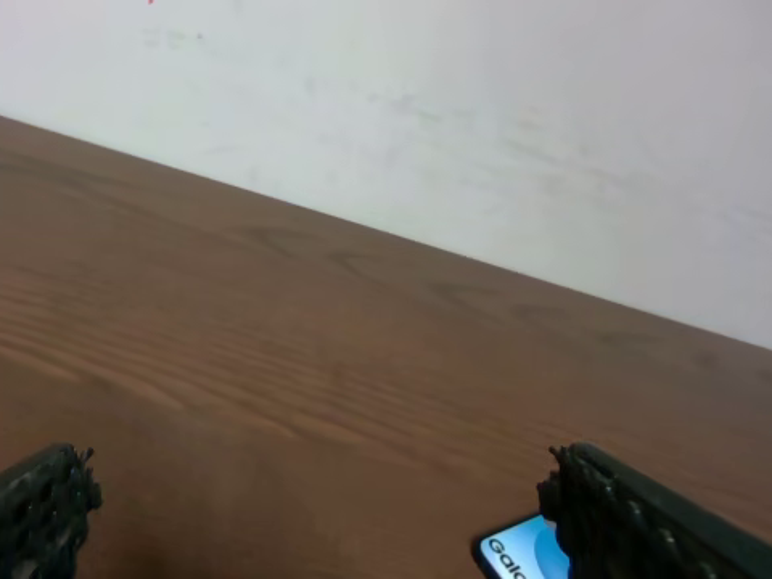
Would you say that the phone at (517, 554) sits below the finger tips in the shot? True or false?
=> True.
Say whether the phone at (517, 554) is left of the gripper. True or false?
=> false
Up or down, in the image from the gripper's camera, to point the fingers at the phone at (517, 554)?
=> Go down to aim at the phone at (517, 554).
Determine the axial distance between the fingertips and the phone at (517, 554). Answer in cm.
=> That'd be 12.4 centimeters.
